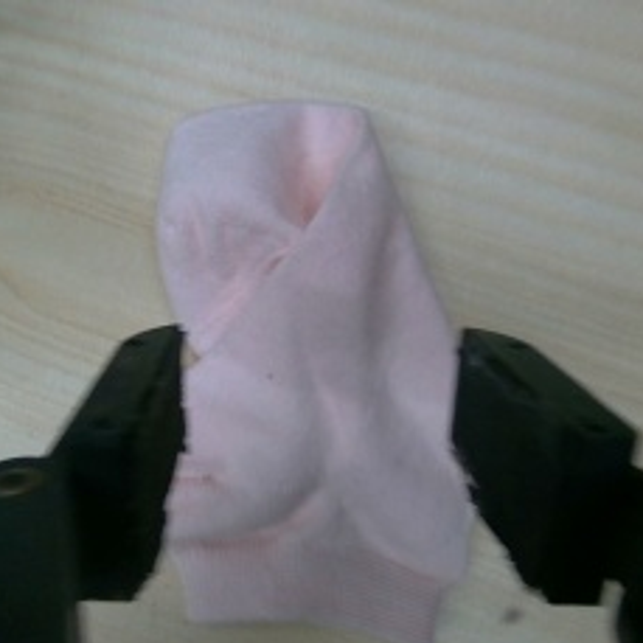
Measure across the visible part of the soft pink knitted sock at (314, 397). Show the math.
Real size ~ 13.5 cm
Edges: (304, 106), (323, 622)
Size in pixels = sqrt((323 - 304)**2 + (622 - 106)**2) = 516 px
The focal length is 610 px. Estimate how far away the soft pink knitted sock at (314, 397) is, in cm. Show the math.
Distance from the camera = focal length * real size / size in pixels = 610 * 13.5 / 516 = 16.0 cm
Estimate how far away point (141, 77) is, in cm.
16.0
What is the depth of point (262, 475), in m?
0.156
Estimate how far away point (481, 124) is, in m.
0.154
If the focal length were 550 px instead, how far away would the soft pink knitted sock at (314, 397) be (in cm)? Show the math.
Distance from the camera = focal length * real size / size in pixels = 550 * 13.5 / 516 = 14.4 cm
